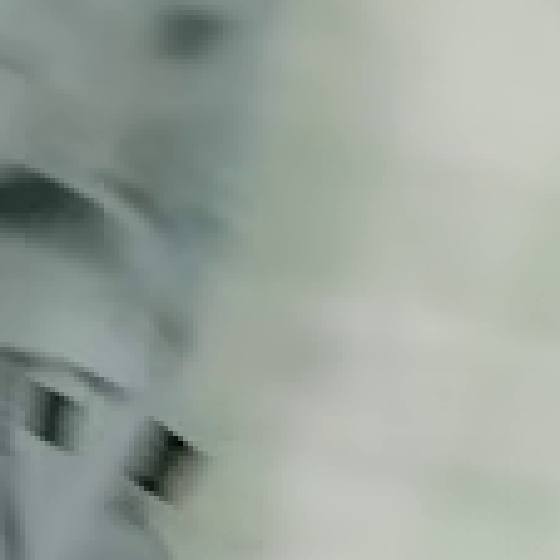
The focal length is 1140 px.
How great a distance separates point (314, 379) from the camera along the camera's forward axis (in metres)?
0.30

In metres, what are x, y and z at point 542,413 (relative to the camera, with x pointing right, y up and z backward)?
(0.070, -0.035, -0.300)

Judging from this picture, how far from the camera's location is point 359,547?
12.34 inches

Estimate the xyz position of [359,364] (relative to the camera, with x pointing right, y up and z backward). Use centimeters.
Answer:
(2.1, -2.2, -30.0)

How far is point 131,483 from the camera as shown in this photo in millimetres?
313

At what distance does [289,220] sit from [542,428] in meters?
0.09

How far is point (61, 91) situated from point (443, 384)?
0.399ft

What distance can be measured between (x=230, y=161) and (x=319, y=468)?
0.09 m

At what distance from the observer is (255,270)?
11.63 inches

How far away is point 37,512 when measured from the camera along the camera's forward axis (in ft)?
1.04

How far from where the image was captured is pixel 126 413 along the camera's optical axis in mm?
308

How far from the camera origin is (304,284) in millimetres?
296

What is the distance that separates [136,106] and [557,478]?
14.7 cm

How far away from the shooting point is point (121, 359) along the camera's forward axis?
0.30 metres

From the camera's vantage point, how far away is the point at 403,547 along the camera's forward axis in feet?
1.02

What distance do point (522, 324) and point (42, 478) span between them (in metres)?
0.14

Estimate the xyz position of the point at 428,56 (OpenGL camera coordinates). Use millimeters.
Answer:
(35, 52, -279)

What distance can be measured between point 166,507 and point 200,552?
0.055ft
